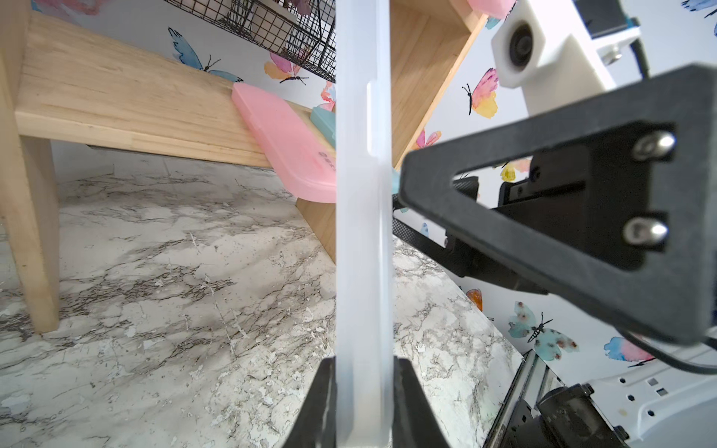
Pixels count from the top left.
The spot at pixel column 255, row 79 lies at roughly 56.4 centimeters from the camera.
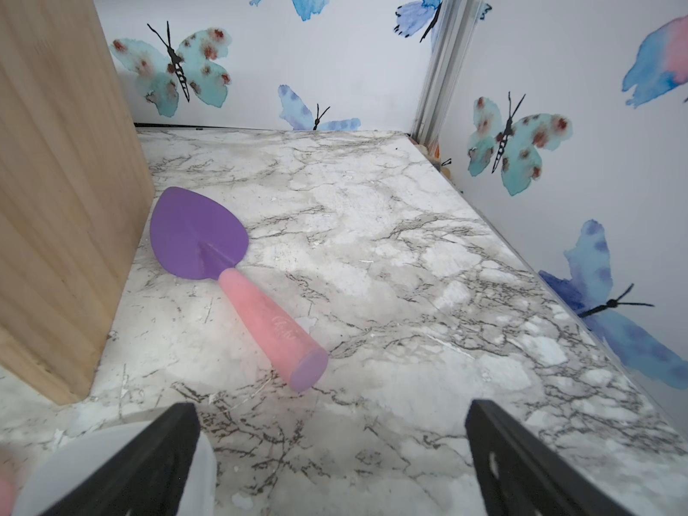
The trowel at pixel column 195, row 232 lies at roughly 23.9 centimeters from the camera.
